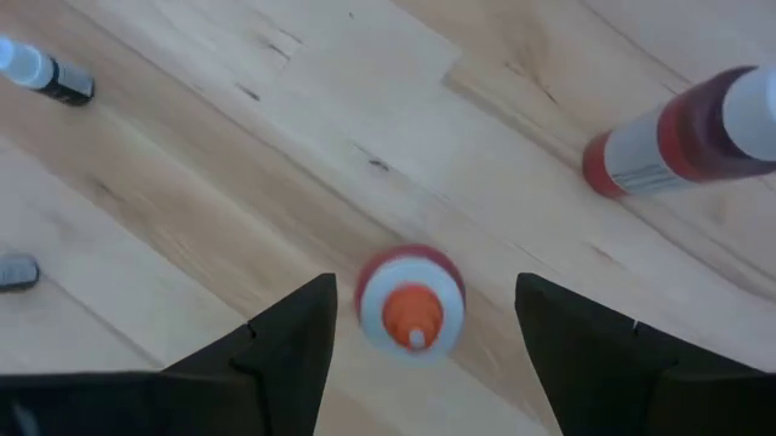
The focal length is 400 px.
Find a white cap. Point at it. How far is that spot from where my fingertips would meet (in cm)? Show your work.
Where the fingertips would meet: at (427, 287), depth ≈ 10.9 cm
White cap: at (749, 98), depth ≈ 10.7 cm
Ahead = object depth - fingertip depth = 10.7 - 10.9 = -0.2 cm
Right of the fingertips ≈ 8.8 cm
Down from the fingertips ≈ -5.2 cm
Straight-line distance = sqrt(ahead^2 + right^2 + down^2) = sqrt((-0.2)^2 + 8.8^2 + (-5.2)^2) = 10.2 cm
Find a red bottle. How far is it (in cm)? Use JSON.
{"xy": [701, 141], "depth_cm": 12.2}
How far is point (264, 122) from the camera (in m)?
0.202
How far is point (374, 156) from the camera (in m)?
0.199
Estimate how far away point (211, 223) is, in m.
0.200
